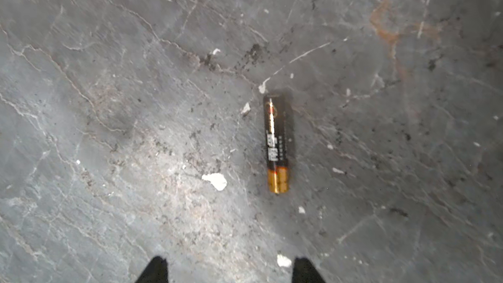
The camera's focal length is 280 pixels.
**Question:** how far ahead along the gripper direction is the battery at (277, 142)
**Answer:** Approx. 4.8 centimetres.

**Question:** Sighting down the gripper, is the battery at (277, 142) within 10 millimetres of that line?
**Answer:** No.

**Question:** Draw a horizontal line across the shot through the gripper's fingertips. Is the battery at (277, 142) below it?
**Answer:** No.

